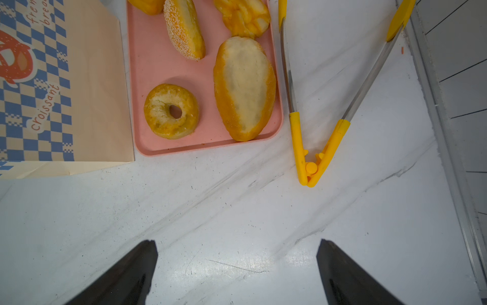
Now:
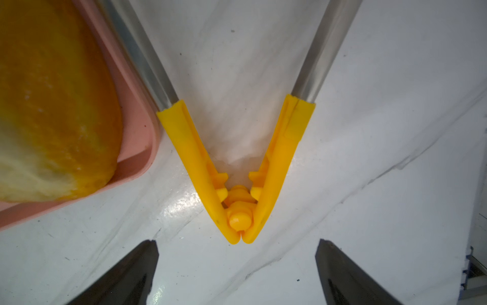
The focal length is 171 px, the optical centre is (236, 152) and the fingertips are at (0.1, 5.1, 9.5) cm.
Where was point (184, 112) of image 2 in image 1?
[298, 117]
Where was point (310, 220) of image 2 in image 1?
[345, 199]
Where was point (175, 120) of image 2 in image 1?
[296, 117]
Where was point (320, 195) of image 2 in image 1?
[352, 182]
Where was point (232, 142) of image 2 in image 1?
[309, 140]
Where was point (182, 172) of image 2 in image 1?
[281, 148]
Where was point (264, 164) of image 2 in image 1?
[324, 149]
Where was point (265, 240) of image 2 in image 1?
[315, 208]
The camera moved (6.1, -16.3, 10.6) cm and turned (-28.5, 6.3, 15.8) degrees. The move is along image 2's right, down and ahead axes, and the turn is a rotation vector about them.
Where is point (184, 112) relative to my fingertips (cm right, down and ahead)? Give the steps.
In image 1: (298, 117)
Lens distortion: small
With the camera's turn undone = (298, 117) rotated by (28.5, -6.3, -15.8) degrees = (264, -7)
Disparity in y = -7 - 112 = -119 px
Pixels from centre = -7 - 152 = -159 px
Depth = (focal length * move down - pixels from centre * move ahead) / disparity = (171 * (-16.3) - (-159) * 10.6) / (-119) = (-2787.3 - (-1685.4)) / (-119) = -1101.9 / (-119) = 9.3 cm
Right of the camera: about -2.8 cm
Down from the camera: about -2.0 cm
Offset = (right, down, depth) - fingertips = (-2.8, -2.0, 9.3) - (0.1, 5.1, 9.5) = (-2.9, -7.1, -0.2) cm
Is that point where the fingertips would close? no
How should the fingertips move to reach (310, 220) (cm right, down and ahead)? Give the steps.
In image 1: (345, 199)
Lens distortion: small
With the camera's turn undone = (345, 199) rotated by (28.5, -6.3, -15.8) degrees = (320, 85)
Disparity in y = 85 - 220 = -135 px
Pixels from centre = 85 - 152 = -67 px
Depth = (focal length * move down - pixels from centre * move ahead) / disparity = (171 * (-16.3) - (-67) * 10.6) / (-135) = (-2787.3 - (-710.2)) / (-135) = -2077.1 / (-135) = 15.4 cm
Right of the camera: about 6.7 cm
Down from the camera: about 5.7 cm
Offset = (right, down, depth) - fingertips = (6.7, 5.7, 15.4) - (0.1, 5.1, 9.5) = (6.6, 0.6, 5.9) cm
Is that point where the fingertips would close? no
